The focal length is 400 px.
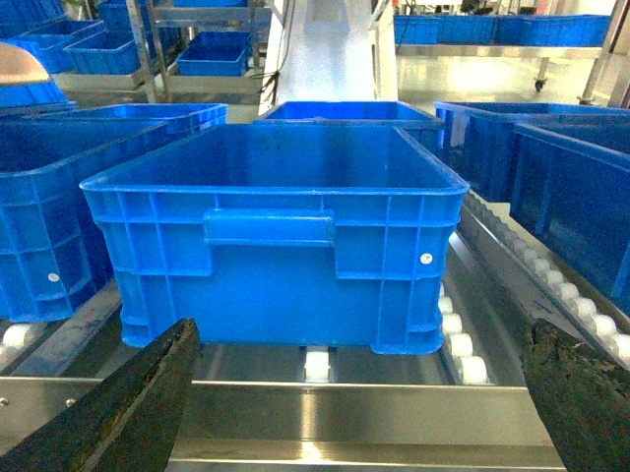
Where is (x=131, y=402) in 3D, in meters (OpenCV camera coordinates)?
(-0.034, 0.028, 0.071)

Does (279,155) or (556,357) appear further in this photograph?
(279,155)

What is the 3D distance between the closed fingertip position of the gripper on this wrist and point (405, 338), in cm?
28.5

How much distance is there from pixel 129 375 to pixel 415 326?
1.041 feet

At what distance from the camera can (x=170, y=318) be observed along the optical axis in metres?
0.37

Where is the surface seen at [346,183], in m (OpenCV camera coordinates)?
(0.048, -0.118, 0.752)

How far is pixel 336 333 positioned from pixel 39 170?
0.32 metres

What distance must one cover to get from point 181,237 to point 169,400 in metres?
0.27

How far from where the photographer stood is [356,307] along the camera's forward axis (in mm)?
360

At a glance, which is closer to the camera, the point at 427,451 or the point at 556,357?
the point at 556,357

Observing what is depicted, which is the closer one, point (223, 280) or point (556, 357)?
point (556, 357)

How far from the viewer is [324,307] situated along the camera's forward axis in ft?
1.18

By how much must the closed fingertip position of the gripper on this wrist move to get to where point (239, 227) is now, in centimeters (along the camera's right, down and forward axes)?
(-7.3, -3.7, 20.6)

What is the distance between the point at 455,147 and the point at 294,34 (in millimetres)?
714

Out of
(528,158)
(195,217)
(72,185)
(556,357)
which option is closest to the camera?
(556,357)

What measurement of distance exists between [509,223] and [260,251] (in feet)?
1.99

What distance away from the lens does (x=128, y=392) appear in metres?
0.07

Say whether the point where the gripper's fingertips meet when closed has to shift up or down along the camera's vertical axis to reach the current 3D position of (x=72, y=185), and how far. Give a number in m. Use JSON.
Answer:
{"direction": "up", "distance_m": 0.087}

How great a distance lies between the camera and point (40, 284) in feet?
1.36

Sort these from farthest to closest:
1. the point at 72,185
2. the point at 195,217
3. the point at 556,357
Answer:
the point at 72,185, the point at 195,217, the point at 556,357

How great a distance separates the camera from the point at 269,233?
0.31 meters

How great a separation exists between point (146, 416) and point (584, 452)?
0.09 m

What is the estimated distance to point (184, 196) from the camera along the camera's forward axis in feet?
1.03

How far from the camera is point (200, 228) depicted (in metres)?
0.33

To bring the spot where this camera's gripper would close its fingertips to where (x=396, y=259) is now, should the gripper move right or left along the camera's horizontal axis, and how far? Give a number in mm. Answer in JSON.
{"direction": "right", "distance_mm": 53}

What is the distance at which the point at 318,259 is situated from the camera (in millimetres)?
336

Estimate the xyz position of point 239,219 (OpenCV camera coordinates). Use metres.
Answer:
(-0.063, -0.020, 0.306)
